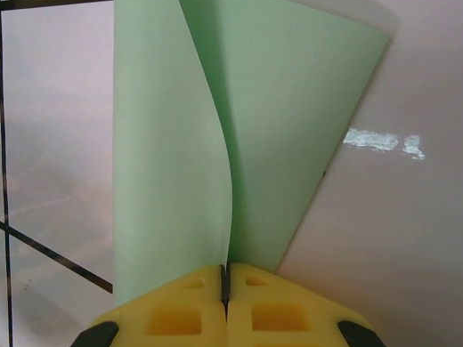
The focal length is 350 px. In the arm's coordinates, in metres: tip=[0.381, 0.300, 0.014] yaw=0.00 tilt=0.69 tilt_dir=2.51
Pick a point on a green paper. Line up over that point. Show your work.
Green paper: pixel (172, 181)
Spot straight below the gripper: (232, 280)
Gap right in the image: about -0.014 m
Gap up in the image: about 0.027 m
Image right, in the arm's axes = (cos(yaw), sin(yaw)) = (cos(0.00), sin(0.00)) = (1.000, 0.000)
Image up, in the arm's axes = (-sin(yaw), cos(yaw)) = (0.000, 1.000)
Move = gap right * image right + gap up * image up = -0.014 * (1.000, 0.000) + 0.027 * (0.000, 1.000) = (-0.014, 0.027) m
Target = tip + move = (0.381, 0.300) + (-0.014, 0.027) = (0.367, 0.327) m
Length of the move = sqrt((-0.014)^2 + 0.027^2) = 0.030 m
Lined up before moving (within 0.02 m)? 0.030 >= 0.02, so no
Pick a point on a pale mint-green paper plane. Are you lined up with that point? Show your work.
Pale mint-green paper plane: pixel (239, 80)
Spot straight below the gripper: (232, 280)
Gap right in the image: about 0.006 m
Gap up in the image: about 0.053 m
Image right, in the arm's axes = (cos(yaw), sin(yaw)) = (cos(0.00), sin(0.00)) = (1.000, 0.000)
Image up, in the arm's axes = (-sin(yaw), cos(yaw)) = (0.000, 1.000)
Move = gap right * image right + gap up * image up = 0.006 * (1.000, 0.000) + 0.053 * (0.000, 1.000) = (0.006, 0.053) m
Target = tip + move = (0.381, 0.300) + (0.006, 0.053) = (0.387, 0.353) m
Length of the move = sqrt(0.006^2 + 0.053^2) = 0.053 m
Lined up (within 0.02 m)? 0.053 >= 0.02, so no
